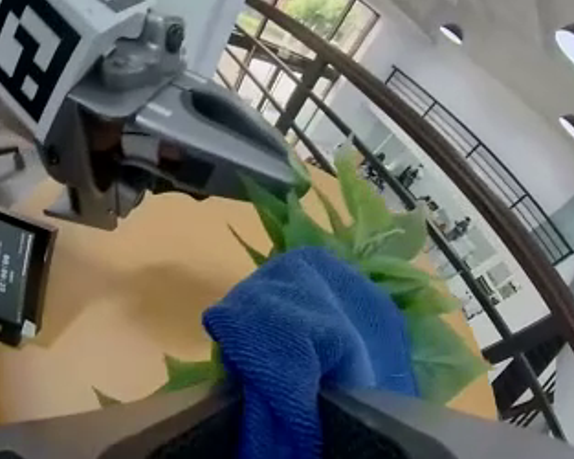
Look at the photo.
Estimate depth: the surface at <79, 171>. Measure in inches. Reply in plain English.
The range from the camera to the surface at <79, 171> is 4.9 in.
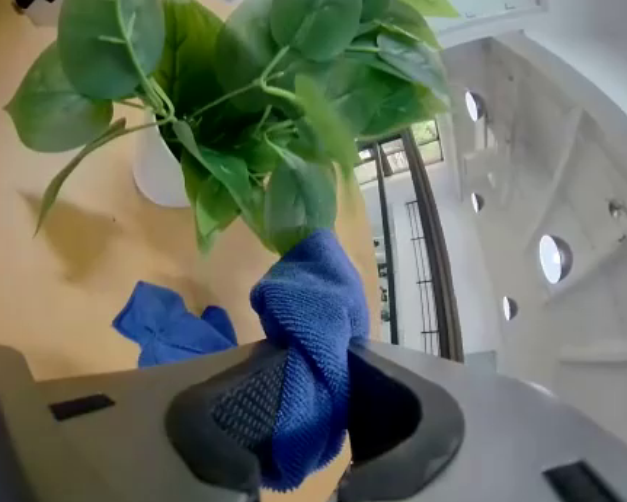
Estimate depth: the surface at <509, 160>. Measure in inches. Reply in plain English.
The range from the camera to the surface at <509, 160> is 146.9 in.
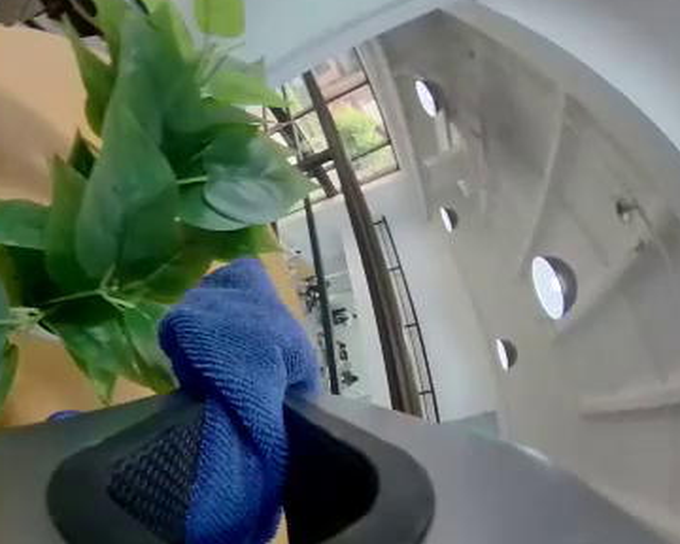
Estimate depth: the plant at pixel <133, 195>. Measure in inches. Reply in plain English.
The range from the camera to the plant at pixel <133, 195> is 4.4 in.
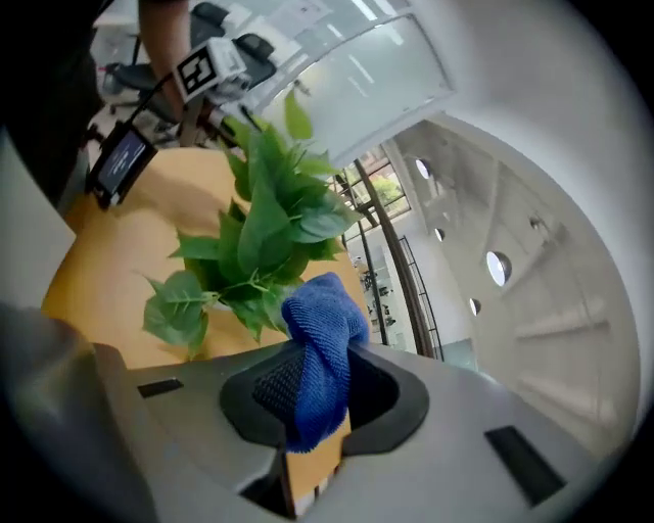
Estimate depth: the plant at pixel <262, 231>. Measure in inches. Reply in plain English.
The range from the camera to the plant at pixel <262, 231> is 5.7 in.
